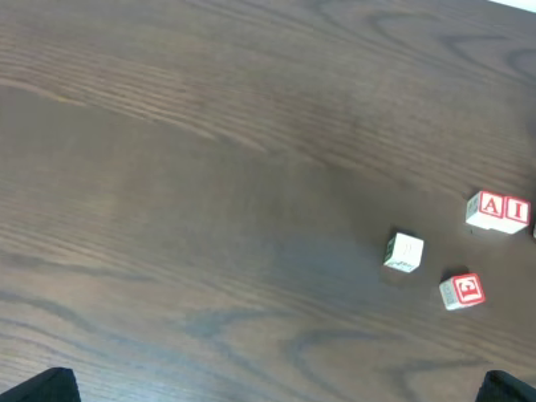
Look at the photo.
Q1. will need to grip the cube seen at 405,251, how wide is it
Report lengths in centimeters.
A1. 3.6 cm

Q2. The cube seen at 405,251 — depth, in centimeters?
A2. 45.3 cm

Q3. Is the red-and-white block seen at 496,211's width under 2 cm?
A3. no

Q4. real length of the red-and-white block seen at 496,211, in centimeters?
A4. 6.6 cm

